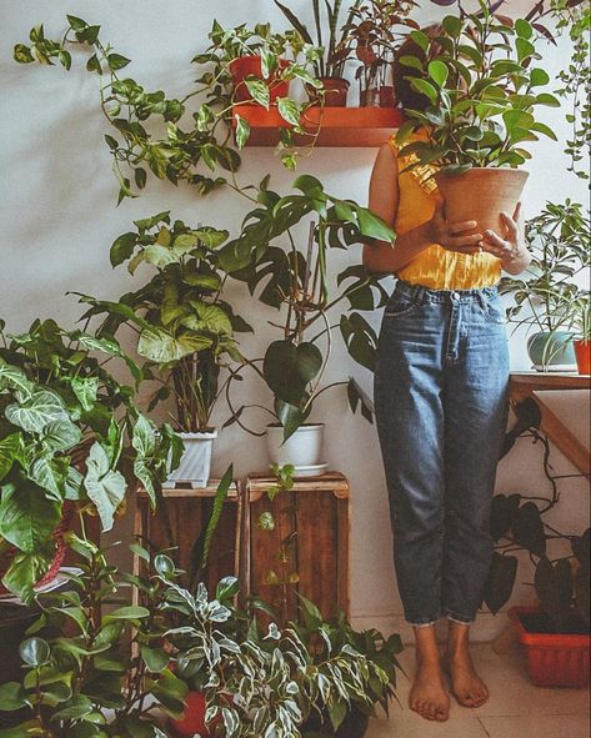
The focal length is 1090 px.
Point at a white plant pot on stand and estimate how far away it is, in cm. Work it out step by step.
Position in the image: (299, 448)
Endpoints: (266, 436), (327, 465)
Apparent size = sqrt((327 - 266)^2 + (465 - 436)^2) = 68 px
True size: about 20.9 cm
Depth = focal length * true size / apparent size = 1090 * 20.9 / 68 = 335.0 cm
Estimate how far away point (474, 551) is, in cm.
316.7
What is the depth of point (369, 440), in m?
3.606
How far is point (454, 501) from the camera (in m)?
3.177
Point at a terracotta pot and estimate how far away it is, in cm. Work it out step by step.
Position in the image: (481, 195)
Endpoints: (445, 200), (522, 190)
Apparent size = sqrt((522 - 445)^2 + (200 - 190)^2) = 78 px
True size: about 19.6 cm
Depth = focal length * true size / apparent size = 1090 * 19.6 / 78 = 273.9 cm
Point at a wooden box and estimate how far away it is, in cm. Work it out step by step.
Position in the image: (300, 543)
Endpoints: (296, 618), (297, 480)
Apparent size = sqrt((297 - 296)^2 + (618 - 480)^2) = 138 px
True size: about 42.5 cm
Depth = focal length * true size / apparent size = 1090 * 42.5 / 138 = 335.7 cm
